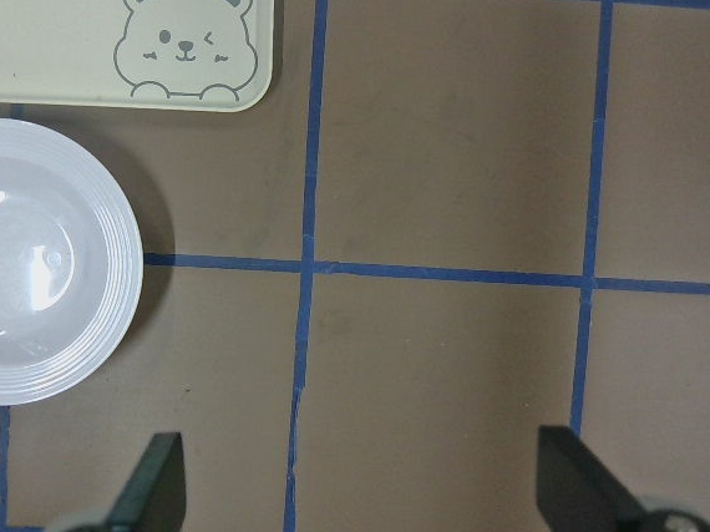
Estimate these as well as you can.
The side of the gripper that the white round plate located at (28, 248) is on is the left.
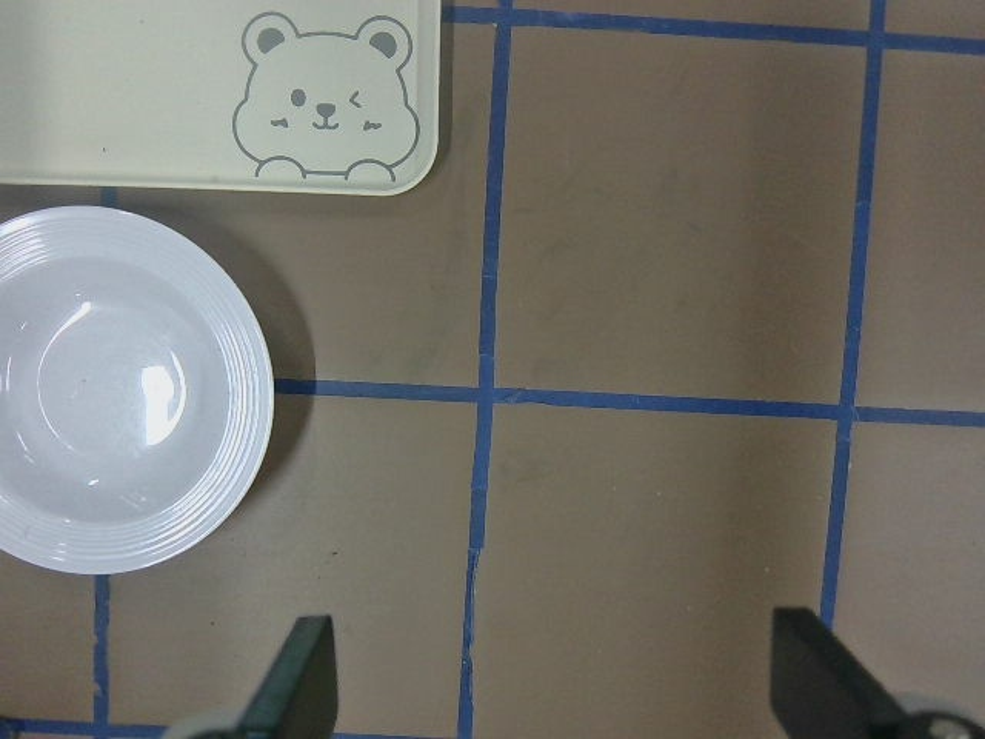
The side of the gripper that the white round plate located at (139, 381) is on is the left.
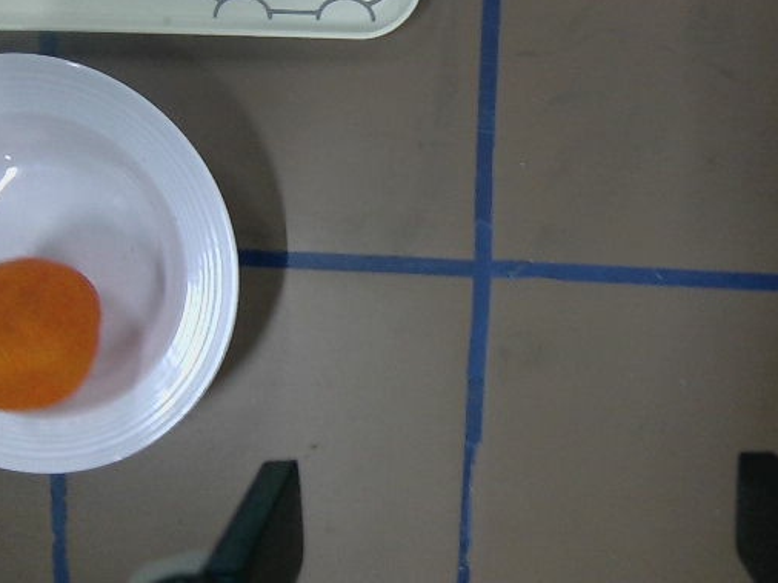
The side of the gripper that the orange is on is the left.
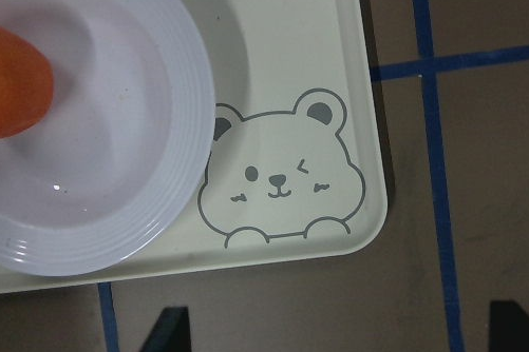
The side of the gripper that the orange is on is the left.
